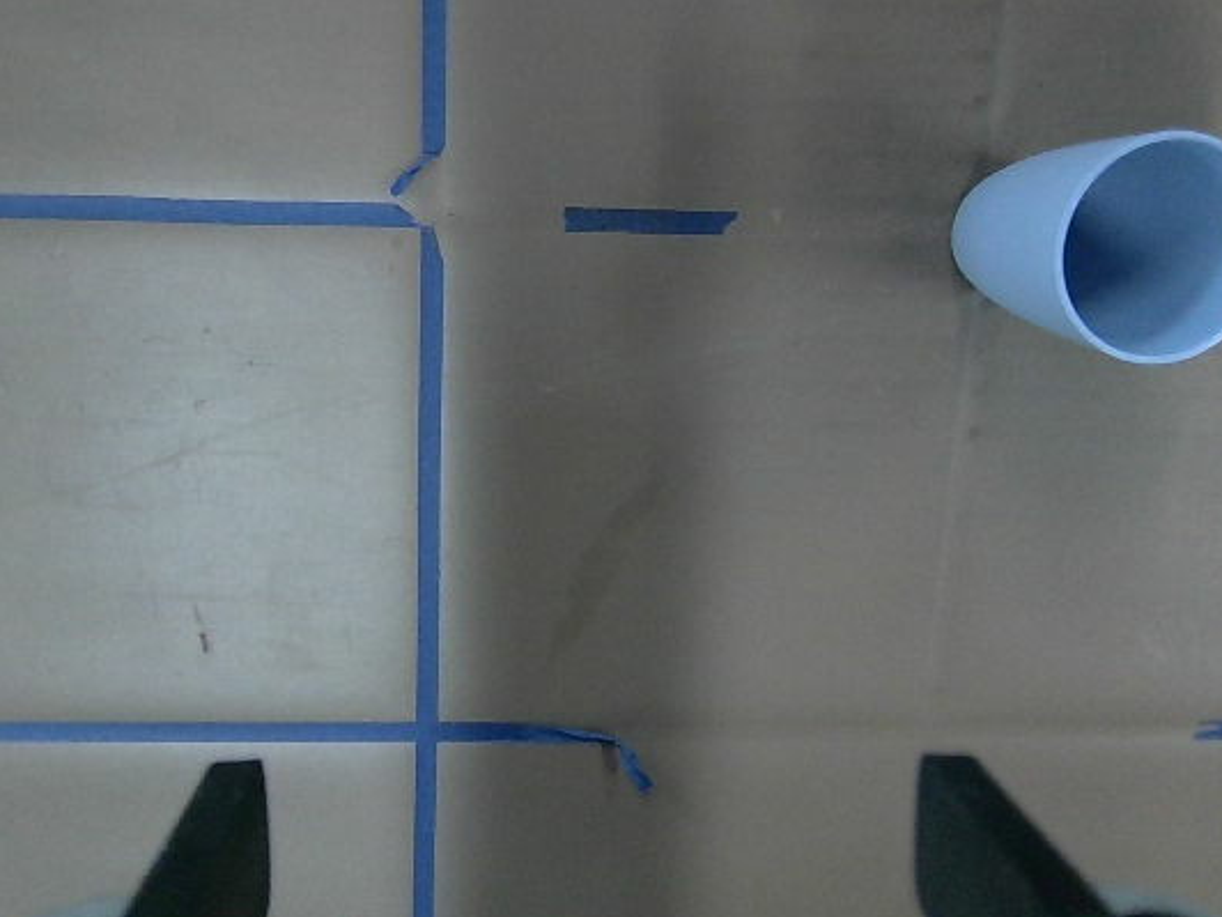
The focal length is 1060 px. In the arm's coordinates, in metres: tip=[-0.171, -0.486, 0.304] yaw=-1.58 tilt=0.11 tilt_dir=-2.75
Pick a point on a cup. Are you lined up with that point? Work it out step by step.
Cup: at (1110, 242)
Where the gripper would land: (514, 374)
Offset right in the image ≈ 0.246 m
Offset up in the image ≈ 0.055 m
Image right, in the arm's axes = (cos(yaw), sin(yaw)) = (cos(-1.58), sin(-1.58)) = (-0.009, -1.000)
Image up, in the arm's axes = (-sin(yaw), cos(yaw)) = (1.000, -0.009)
Move = offset right * image right + offset up * image up = 0.246 * (-0.009, -1.000) + 0.055 * (1.000, -0.009) = (0.053, -0.246) m
Goal = tip + move = (-0.171, -0.486) + (0.053, -0.246) = (-0.118, -0.732) m
Distance to move = sqrt(0.053^2 + (-0.246)^2) = 0.252 m
Lined up (within 0.02 m)? 0.252 >= 0.02, so no
